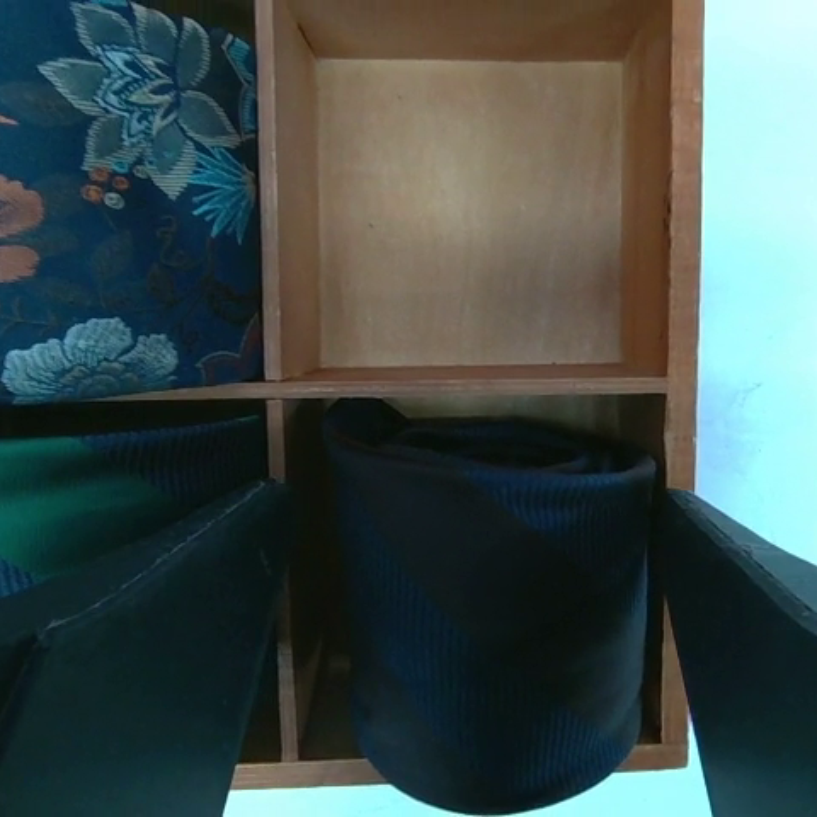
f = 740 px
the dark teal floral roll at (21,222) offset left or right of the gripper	6.7 cm to the left
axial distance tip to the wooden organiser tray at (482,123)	10.0 cm
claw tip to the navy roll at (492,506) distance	2.5 cm
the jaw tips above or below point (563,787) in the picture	above
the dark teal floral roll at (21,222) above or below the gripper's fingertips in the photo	above
